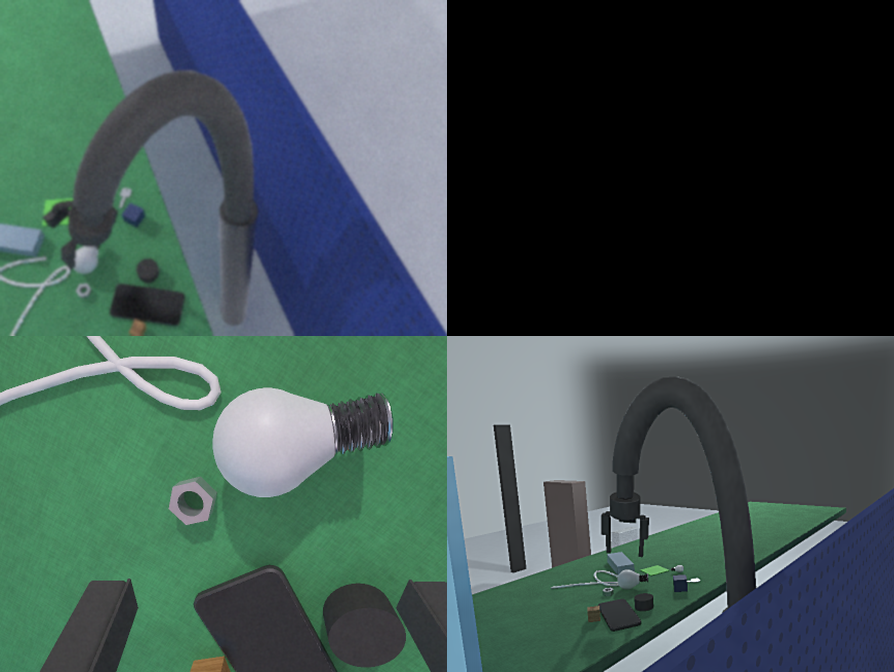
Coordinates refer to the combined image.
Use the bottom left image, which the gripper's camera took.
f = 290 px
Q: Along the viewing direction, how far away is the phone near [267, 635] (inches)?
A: 8.3 in.
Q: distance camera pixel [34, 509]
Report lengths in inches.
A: 8.7 in.
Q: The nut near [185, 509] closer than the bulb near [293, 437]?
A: No.
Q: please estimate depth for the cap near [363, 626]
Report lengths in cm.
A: 17.5 cm.
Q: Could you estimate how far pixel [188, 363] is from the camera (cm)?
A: 16.6 cm.
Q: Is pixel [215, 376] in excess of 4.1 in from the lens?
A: Yes.
